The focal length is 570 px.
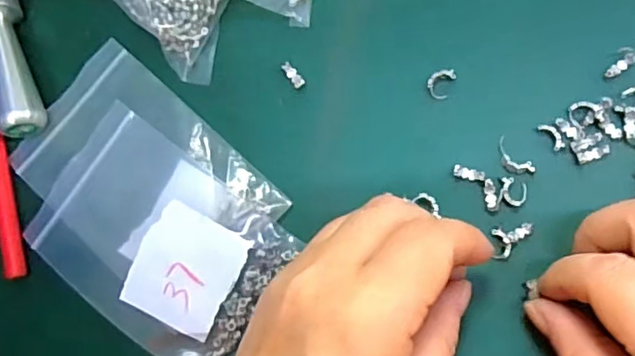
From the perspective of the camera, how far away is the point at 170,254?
0.259 meters

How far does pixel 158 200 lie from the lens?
26.8 cm

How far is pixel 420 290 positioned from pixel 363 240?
2.6 centimetres

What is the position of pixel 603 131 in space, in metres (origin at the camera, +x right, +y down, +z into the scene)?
(0.122, -0.020, 0.239)

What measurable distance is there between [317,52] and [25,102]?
13.9cm

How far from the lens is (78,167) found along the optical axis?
0.906 feet

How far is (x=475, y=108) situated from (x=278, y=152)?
91 millimetres

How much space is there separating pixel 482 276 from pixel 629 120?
0.090m

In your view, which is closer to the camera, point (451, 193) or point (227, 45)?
point (451, 193)

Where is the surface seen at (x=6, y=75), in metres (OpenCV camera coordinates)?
(-0.147, -0.049, 0.277)

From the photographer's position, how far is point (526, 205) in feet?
0.794

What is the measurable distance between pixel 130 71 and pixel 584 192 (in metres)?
0.215

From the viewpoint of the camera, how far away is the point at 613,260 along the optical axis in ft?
0.617

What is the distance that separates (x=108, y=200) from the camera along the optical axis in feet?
0.888

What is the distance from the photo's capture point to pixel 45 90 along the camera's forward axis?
28.7 cm

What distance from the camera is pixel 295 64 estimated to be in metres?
0.267

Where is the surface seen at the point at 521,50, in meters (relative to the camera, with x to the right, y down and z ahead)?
(0.091, -0.057, 0.250)

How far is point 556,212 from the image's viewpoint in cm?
24.0

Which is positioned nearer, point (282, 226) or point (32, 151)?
point (282, 226)
